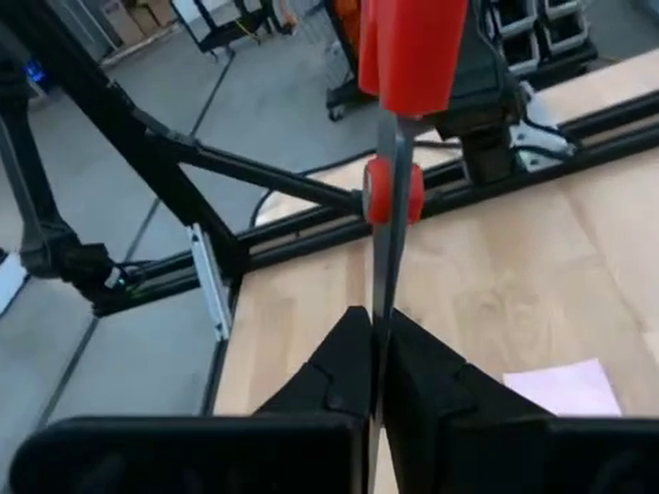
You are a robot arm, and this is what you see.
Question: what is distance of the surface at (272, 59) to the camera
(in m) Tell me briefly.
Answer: Close to 3.859 metres.

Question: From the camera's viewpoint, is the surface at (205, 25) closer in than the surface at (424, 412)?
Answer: no

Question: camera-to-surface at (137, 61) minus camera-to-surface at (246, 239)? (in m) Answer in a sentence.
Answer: I'd say 4.844 metres.

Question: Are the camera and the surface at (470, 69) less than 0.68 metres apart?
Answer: yes

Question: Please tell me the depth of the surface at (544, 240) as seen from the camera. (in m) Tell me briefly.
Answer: Approximately 0.454 metres.

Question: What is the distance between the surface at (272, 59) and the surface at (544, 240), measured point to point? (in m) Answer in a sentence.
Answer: I'd say 3.839 metres.

